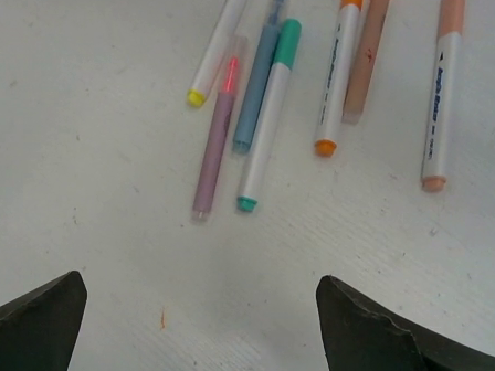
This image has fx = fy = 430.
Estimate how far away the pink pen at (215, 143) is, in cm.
28.3
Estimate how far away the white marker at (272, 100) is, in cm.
27.1
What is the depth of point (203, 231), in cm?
27.5
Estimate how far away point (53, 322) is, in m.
0.12
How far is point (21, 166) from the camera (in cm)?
30.2
